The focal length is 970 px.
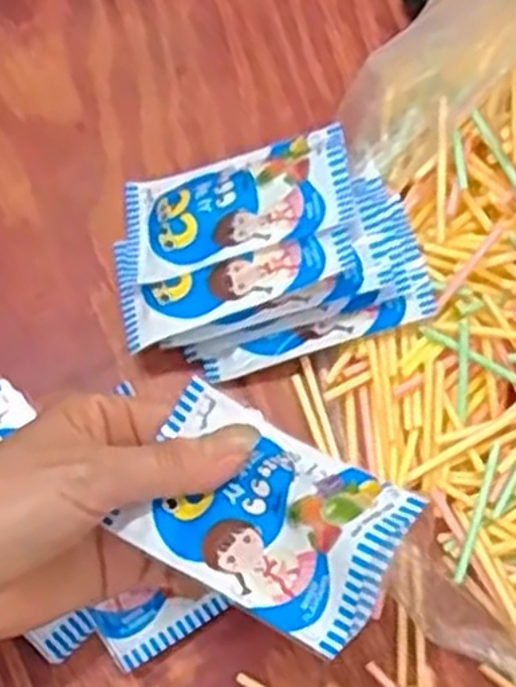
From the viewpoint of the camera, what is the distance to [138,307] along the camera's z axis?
0.435 metres

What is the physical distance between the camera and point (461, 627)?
1.275ft

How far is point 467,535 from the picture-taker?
406mm

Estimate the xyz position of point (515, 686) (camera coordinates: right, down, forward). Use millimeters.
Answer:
(107, 142, 387)

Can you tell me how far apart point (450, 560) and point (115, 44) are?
0.301 meters

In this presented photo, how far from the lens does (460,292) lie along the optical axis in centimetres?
43.6

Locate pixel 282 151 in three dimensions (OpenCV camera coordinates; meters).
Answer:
(0.011, -0.084, 0.459)

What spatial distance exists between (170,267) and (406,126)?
12.5 cm

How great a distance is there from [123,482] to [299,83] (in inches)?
10.10

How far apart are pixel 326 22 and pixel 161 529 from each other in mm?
293

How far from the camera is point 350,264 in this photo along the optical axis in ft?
1.374

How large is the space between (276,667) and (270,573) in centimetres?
9.7

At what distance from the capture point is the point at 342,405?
1.432 ft

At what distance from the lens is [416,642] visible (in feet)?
1.293

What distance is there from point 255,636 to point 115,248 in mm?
189

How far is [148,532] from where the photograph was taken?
341mm

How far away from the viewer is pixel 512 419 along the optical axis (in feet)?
1.373

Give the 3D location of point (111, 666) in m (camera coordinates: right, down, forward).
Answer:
(-0.062, 0.135, 0.393)
